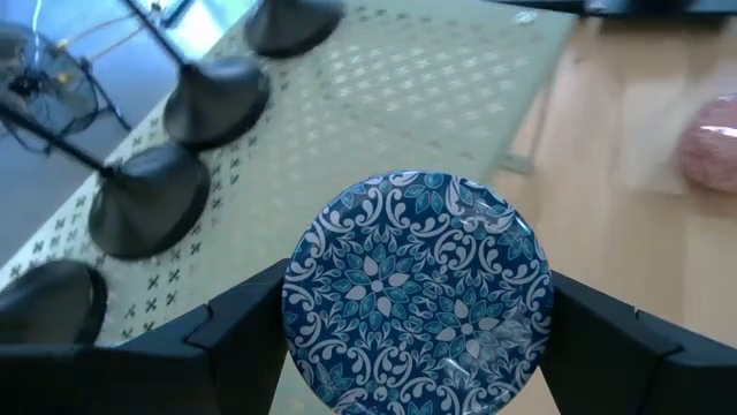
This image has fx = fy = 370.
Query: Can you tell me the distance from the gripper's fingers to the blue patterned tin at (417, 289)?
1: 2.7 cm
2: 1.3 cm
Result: 1
